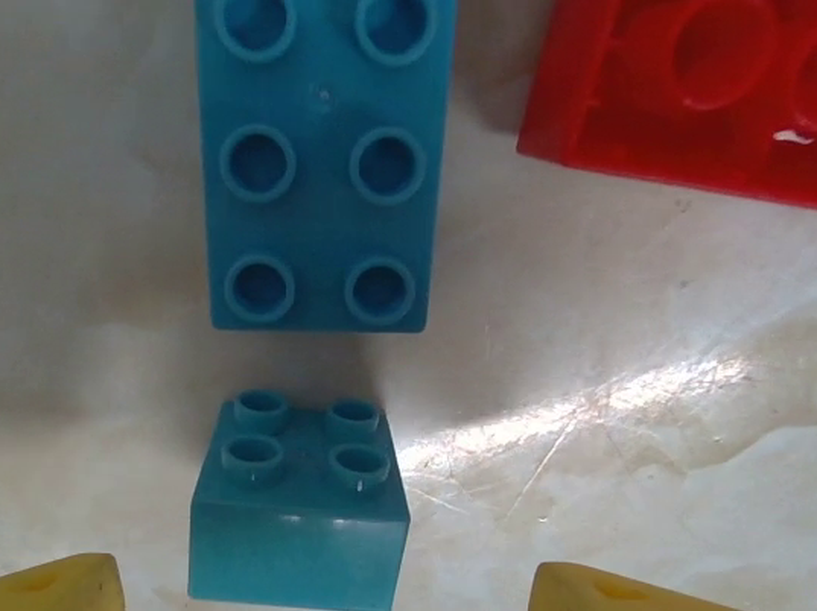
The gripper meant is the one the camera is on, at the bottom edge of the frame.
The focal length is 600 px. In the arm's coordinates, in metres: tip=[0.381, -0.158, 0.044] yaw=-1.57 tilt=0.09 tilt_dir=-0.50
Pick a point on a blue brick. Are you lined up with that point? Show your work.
Blue brick: pixel (324, 91)
Where the gripper would land: (328, 588)
Offset right in the image ≈ 0.000 m
Offset up in the image ≈ 0.071 m
Image right, in the arm's axes = (cos(yaw), sin(yaw)) = (cos(-1.57), sin(-1.57)) = (0.001, -1.000)
Image up, in the arm's axes = (-sin(yaw), cos(yaw)) = (1.000, 0.001)
Move = offset right * image right + offset up * image up = 0.000 * (0.001, -1.000) + 0.071 * (1.000, 0.001) = (0.071, 0.000) m
New position = tip + move = (0.381, -0.158) + (0.071, 0.000) = (0.452, -0.158) m
Length of the move = sqrt(0.071^2 + 0.000^2) = 0.071 m
Lined up (within 0.02 m)? 0.071 >= 0.02, so no
